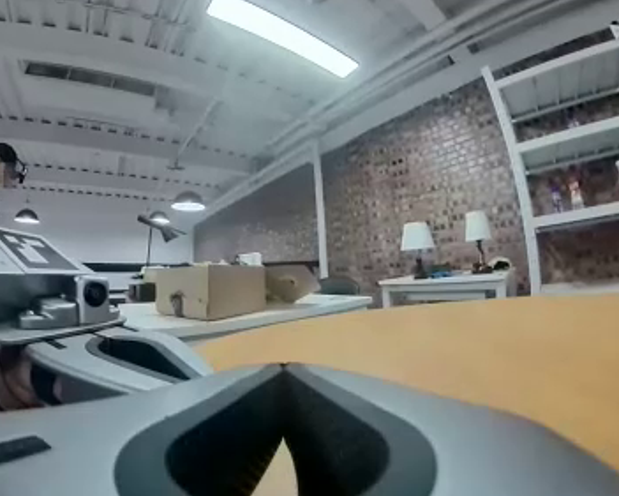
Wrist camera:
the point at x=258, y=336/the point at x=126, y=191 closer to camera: point at x=258, y=336
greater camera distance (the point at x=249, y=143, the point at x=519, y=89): point at x=249, y=143
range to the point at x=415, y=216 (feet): 7.3
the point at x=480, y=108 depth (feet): 5.7
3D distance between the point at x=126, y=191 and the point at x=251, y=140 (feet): 8.9
